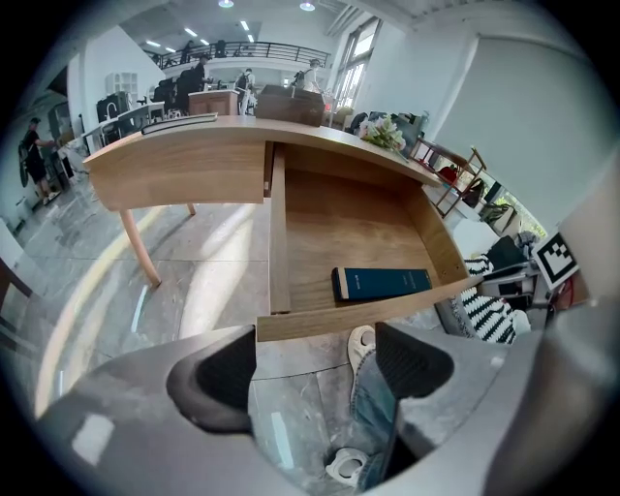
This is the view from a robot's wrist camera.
Which is farther out, the book at (383, 284) or point (383, 331)? Answer: the book at (383, 284)
What is the Euclidean distance between point (382, 351) and the book at (383, 284)? Roughly is fine. Answer: 12 centimeters
Estimate how far from the lens point (342, 250) is. Roughly is fine. Answer: 22 centimeters
I want to know how far point (369, 199) is from point (425, 272). Roughly is fine. Answer: 19 centimeters
Say whether point (353, 345) sits closer to the lens than point (425, 272) does. Yes or no? Answer: no
